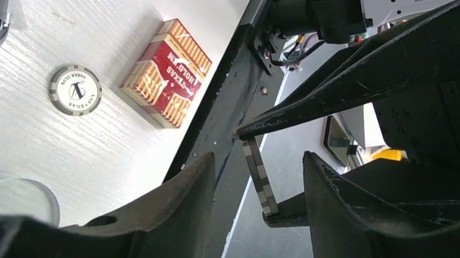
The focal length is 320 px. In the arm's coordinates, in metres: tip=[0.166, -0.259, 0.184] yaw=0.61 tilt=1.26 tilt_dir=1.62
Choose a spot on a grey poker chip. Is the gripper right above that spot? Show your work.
Grey poker chip: pixel (75, 89)
Spot straight below the gripper: (257, 157)
Offset right in the image ~ 0.009 m (measured parallel to the ground, though from here the point appears left of the landing spot)
Offset up in the image ~ 0.048 m
Image right, in the arm's axes = (cos(yaw), sin(yaw)) = (cos(0.61), sin(0.61)) = (0.820, 0.573)
Image up, in the arm's axes = (-sin(yaw), cos(yaw)) = (-0.573, 0.820)
Move = offset right * image right + offset up * image up = 0.009 * (0.820, 0.573) + 0.048 * (-0.573, 0.820) = (-0.020, 0.045) m
New position = tip + move = (0.166, -0.259) + (-0.020, 0.045) = (0.146, -0.214) m
Distance to move = sqrt((-0.020)**2 + 0.045**2) = 0.049 m
Lined up (within 0.02 m)? 0.049 >= 0.02, so no
